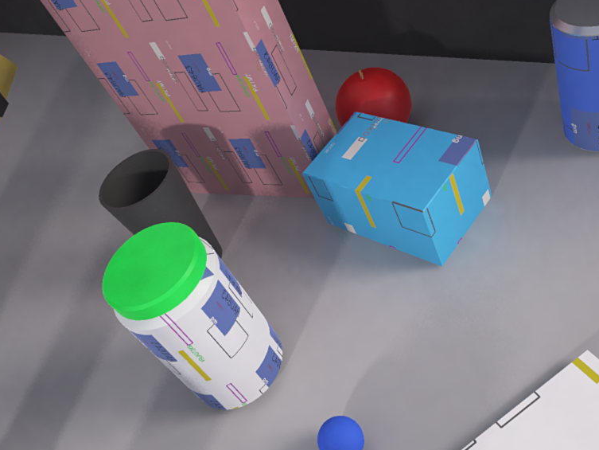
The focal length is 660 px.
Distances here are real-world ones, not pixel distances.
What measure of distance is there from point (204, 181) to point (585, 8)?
0.382 meters

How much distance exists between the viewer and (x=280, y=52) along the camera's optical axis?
0.533m

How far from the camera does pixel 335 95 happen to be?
28.55 inches

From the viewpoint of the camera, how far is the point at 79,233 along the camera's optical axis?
73.6 centimetres

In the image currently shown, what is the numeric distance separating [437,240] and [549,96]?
201 millimetres

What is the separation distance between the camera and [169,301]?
0.415 meters

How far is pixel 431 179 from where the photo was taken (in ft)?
1.627

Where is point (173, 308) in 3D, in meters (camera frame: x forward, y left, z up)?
(0.423, 0.080, -0.053)

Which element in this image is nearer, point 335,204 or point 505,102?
point 335,204

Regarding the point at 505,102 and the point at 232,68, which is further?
the point at 505,102

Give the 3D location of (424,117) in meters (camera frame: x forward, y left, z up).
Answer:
(0.647, -0.122, 0.105)

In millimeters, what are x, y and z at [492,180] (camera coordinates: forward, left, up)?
(563, -164, 38)

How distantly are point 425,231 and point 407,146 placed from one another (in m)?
0.075

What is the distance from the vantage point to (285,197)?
648 millimetres

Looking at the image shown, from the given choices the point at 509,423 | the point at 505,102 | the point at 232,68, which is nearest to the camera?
the point at 509,423

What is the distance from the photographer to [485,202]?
0.546m

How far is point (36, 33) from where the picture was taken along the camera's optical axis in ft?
3.827

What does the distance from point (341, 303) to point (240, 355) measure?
10.6 centimetres

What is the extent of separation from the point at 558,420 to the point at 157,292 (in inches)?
10.25

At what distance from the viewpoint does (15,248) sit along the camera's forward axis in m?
0.764

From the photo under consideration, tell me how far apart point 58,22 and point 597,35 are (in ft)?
1.399

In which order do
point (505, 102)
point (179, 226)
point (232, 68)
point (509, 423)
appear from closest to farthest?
point (509, 423), point (179, 226), point (232, 68), point (505, 102)
